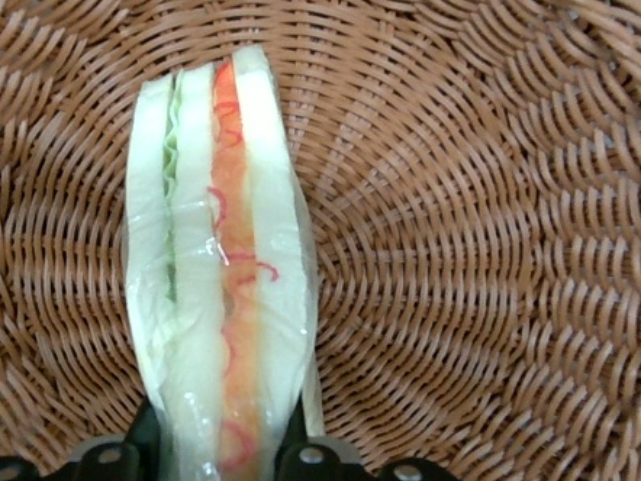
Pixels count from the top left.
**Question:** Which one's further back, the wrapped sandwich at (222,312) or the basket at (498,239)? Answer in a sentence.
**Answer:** In terms of distance to the camera, between the wrapped sandwich at (222,312) and the basket at (498,239) the larger belongs to the basket.

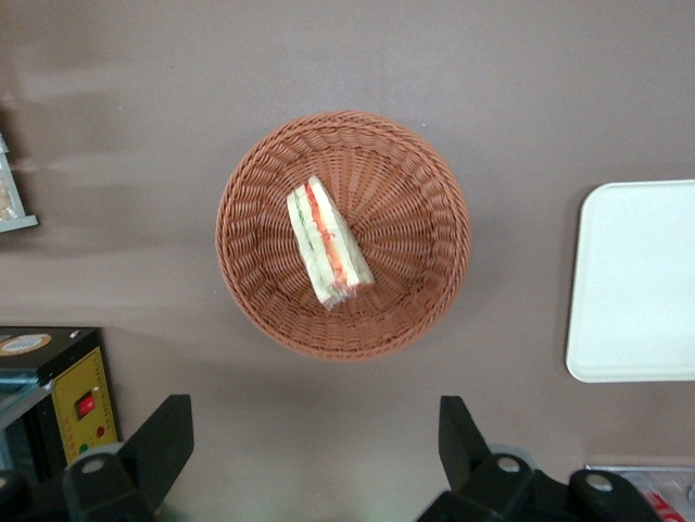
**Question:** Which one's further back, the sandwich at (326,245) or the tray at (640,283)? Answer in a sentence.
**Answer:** In terms of distance to the camera, between the sandwich at (326,245) and the tray at (640,283) the larger belongs to the tray.

